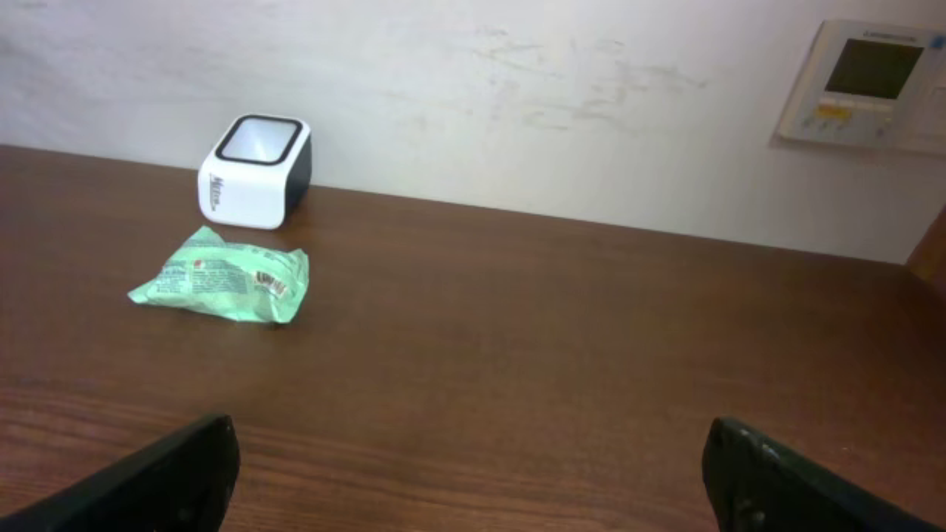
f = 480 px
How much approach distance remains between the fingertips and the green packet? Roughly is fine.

roughly 242 millimetres

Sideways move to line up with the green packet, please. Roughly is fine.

left by 175 millimetres

